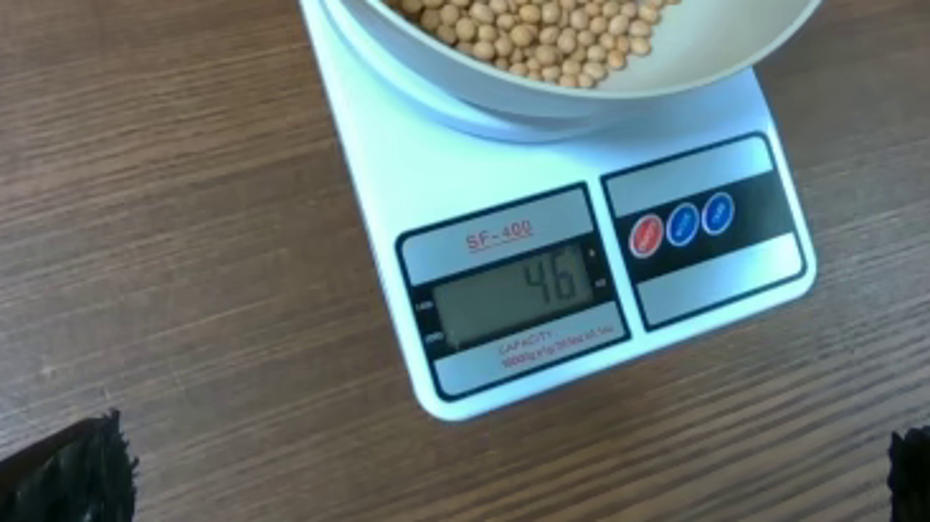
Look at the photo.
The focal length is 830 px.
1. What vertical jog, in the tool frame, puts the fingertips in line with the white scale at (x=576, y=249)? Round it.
Down 7 cm.
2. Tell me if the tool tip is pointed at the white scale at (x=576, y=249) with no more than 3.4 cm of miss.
Nope.
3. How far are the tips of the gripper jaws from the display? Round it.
17 cm.
